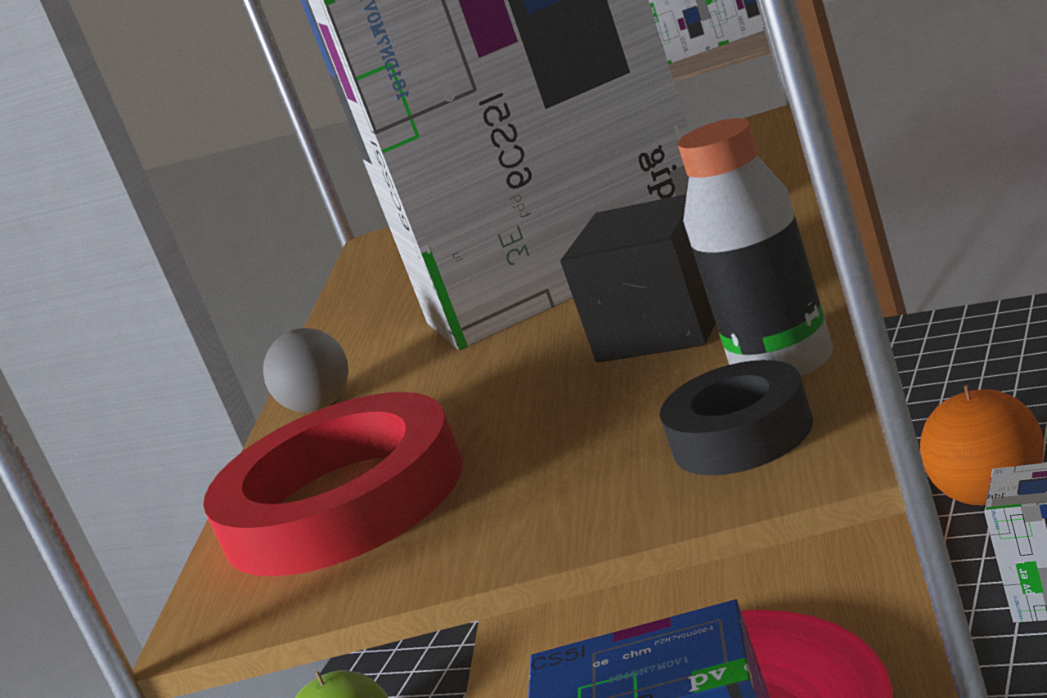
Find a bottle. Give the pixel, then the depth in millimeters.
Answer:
(750, 251), 650 millimeters

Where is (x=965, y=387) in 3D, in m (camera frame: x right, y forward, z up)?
(0.290, 1.060, -0.025)

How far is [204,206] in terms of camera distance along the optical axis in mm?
5518

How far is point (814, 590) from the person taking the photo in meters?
1.04

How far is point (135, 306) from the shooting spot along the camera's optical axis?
2.27 metres

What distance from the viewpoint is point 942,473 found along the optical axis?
1.06m

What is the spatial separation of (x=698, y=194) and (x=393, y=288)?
0.34 metres

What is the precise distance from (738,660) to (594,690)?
0.07 metres

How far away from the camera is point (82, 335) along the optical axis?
2328mm

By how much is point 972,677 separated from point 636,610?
50.5cm

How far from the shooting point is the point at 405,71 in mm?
784

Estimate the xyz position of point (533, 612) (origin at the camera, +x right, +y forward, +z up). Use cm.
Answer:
(0.7, 112.9, -18.5)

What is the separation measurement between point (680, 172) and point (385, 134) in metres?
0.16

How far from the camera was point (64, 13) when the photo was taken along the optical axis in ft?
6.94

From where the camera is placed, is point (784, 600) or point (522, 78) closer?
point (522, 78)

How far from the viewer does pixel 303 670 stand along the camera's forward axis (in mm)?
2466

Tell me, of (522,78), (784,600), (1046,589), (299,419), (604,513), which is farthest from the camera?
(784,600)

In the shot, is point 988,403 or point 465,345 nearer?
point 465,345
